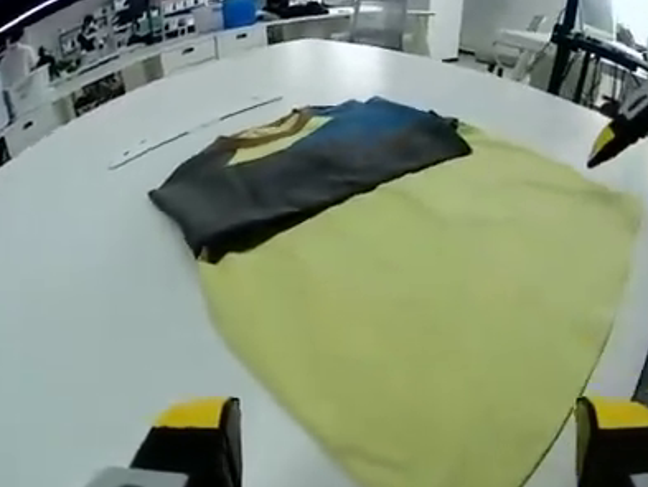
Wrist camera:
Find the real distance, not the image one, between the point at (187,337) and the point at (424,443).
approx 15.5cm
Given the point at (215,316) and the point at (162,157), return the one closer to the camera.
The nearer one is the point at (215,316).
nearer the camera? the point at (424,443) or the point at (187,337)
Should be the point at (424,443).
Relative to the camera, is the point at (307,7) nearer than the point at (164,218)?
nope
